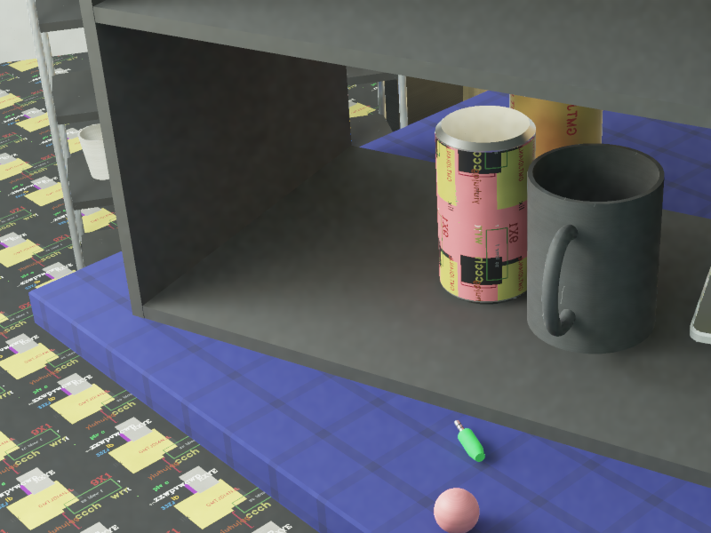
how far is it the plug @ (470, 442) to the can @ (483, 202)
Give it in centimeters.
16.9

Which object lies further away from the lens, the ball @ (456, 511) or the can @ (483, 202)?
can

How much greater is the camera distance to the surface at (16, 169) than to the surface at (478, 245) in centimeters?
183.0

